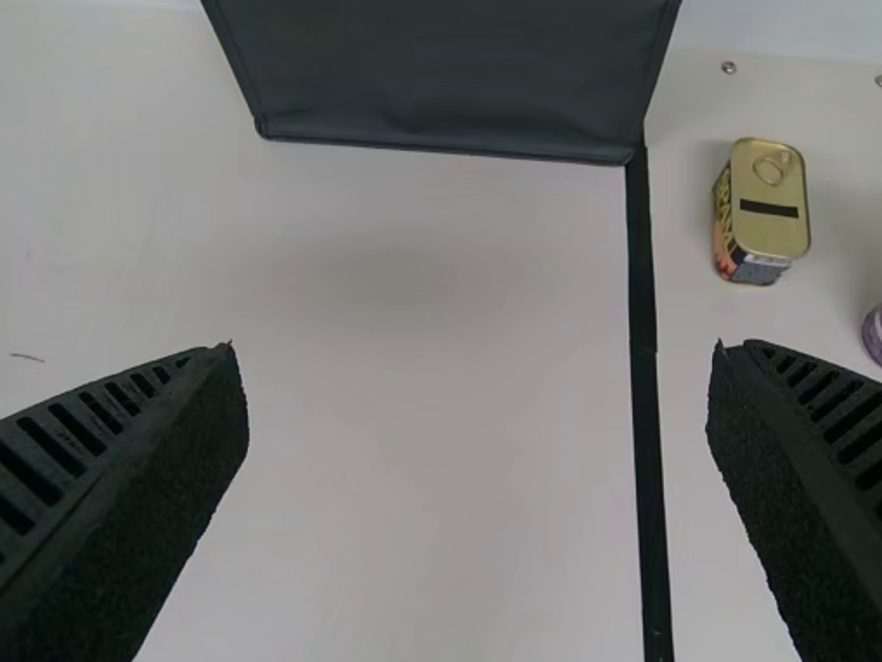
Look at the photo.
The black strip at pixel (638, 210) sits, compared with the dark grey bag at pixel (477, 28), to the right in the photo.
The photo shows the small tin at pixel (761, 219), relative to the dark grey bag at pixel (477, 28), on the right.
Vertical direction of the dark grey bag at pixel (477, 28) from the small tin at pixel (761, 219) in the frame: up
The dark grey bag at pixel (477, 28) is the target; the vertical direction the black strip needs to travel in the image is up.
